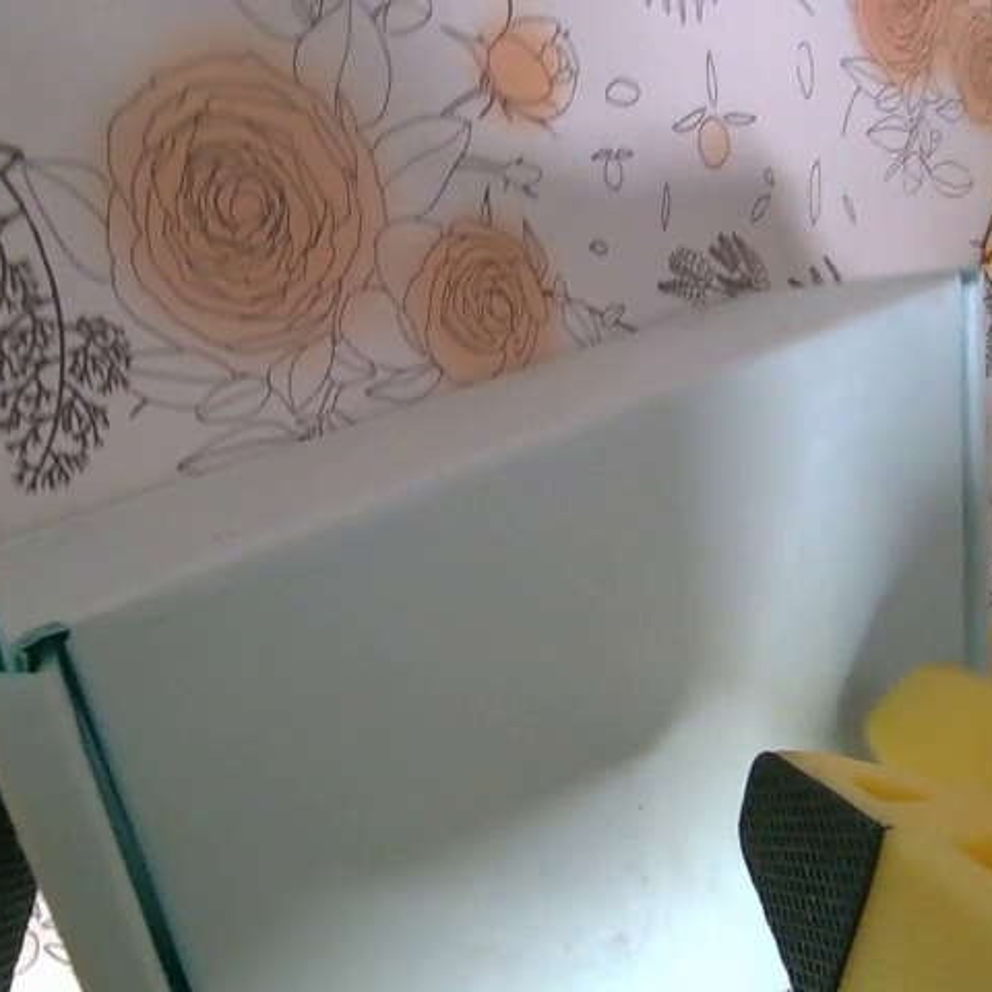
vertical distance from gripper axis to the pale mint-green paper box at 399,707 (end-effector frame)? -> 0.7 inches up
